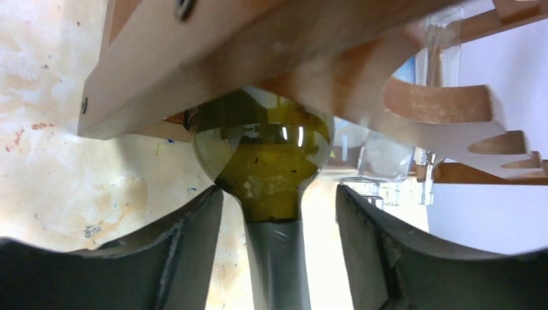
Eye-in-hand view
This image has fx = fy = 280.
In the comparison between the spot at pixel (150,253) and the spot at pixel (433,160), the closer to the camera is the spot at pixel (150,253).
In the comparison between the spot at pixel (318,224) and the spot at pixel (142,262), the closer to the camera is the spot at pixel (142,262).
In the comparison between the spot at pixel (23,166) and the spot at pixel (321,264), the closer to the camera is the spot at pixel (23,166).
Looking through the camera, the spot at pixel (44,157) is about 13 cm away.
